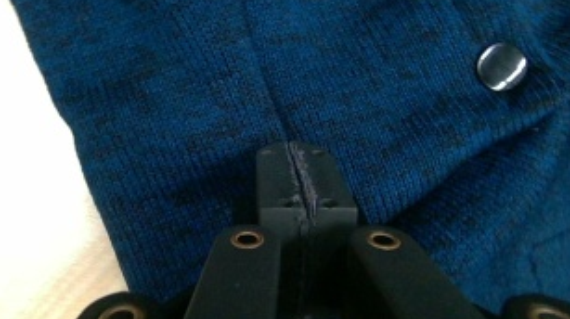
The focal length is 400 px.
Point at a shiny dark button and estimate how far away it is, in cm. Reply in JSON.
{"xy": [502, 67], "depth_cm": 12.7}
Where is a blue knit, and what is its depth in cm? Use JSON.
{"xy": [381, 39], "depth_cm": 12.4}
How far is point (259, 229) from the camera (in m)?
0.077
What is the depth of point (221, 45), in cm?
11.0
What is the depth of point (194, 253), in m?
0.098
